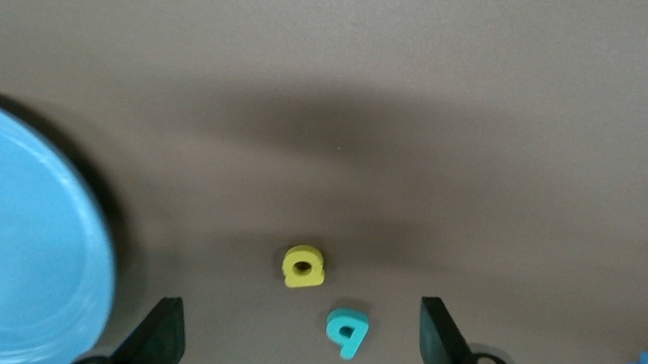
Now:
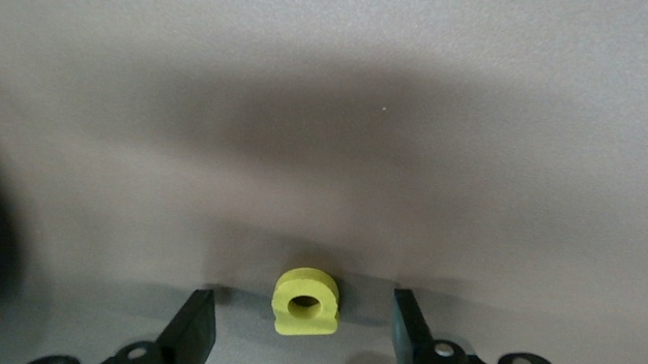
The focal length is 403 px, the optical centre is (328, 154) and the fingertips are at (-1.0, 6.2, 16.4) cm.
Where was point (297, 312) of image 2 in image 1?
[298, 272]
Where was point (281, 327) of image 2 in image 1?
[288, 282]
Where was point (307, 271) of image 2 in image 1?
[303, 246]
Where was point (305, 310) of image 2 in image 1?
[302, 270]
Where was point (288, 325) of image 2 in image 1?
[292, 280]
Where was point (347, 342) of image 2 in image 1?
[332, 291]
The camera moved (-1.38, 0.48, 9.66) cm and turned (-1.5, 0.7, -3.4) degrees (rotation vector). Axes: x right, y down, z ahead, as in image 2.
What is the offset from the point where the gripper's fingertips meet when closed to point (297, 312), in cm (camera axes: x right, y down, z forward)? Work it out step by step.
Same point in image 1: (298, 272)
Lens distortion: small
Without the rotation = (298, 272) rotated by (1.5, -0.7, 3.4) degrees = (287, 259)
Disparity in y = 259 - 312 = -53 px
Pixels from centre = 259 - 154 = 105 px
Depth = (focal length * move down - pixels from centre * move ahead) / disparity = (403 * 0.48 - 105 * 9.66) / (-53) = (193.44 - 1014.3) / (-53) = -820.86 / (-53) = 15.5 cm
Right of the camera = (x - centre x) * depth / focal length = (297 - 328) * 15.5 / 403 = -1.2 cm
Down from the camera = (y - centre y) * depth / focal length = (312 - 154) * 15.5 / 403 = 6.1 cm
From the fingertips = (right, down, depth) - fingertips = (-1.2, 6.1, 15.5) - (-1.0, 6.2, 16.4) = (-0.2, -0.1, -0.9) cm
Would the fingertips close on that exact spot? yes
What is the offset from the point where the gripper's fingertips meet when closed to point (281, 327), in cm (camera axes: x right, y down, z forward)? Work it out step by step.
Same point in image 1: (288, 282)
Lens distortion: small
Without the rotation = (288, 282) rotated by (1.5, -0.7, 3.4) degrees = (276, 268)
Disparity in y = 268 - 327 = -59 px
Pixels from centre = 268 - 154 = 114 px
Depth = (focal length * move down - pixels from centre * move ahead) / disparity = (403 * 0.48 - 114 * 9.66) / (-59) = (193.44 - 1101.24) / (-59) = -907.8 / (-59) = 15.4 cm
Right of the camera = (x - centre x) * depth / focal length = (281 - 328) * 15.4 / 403 = -1.8 cm
Down from the camera = (y - centre y) * depth / focal length = (327 - 154) * 15.4 / 403 = 6.6 cm
From the fingertips = (right, down, depth) - fingertips = (-1.8, 6.6, 15.4) - (-1.0, 6.2, 16.4) = (-0.8, 0.4, -1.0) cm
Would the fingertips close on that exact spot? yes
